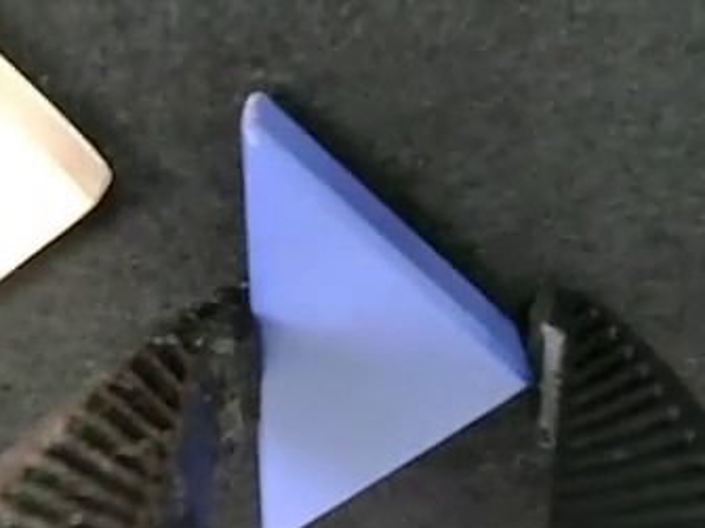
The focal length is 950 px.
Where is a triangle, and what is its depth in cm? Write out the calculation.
Pixel: (386, 350)
Opposite edges: (257, 320), (494, 308)
Size in pixels = √((494 − 257)² + (320 − 308)²) = 237 px
Real size ≈ 3.0 cm
Distance from the camera = focal length × real size ÷ size in pixels = 950 × 3.0 ÷ 237 = 12.0 cm
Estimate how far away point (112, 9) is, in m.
0.10
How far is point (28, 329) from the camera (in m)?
0.13
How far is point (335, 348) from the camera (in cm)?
12.2
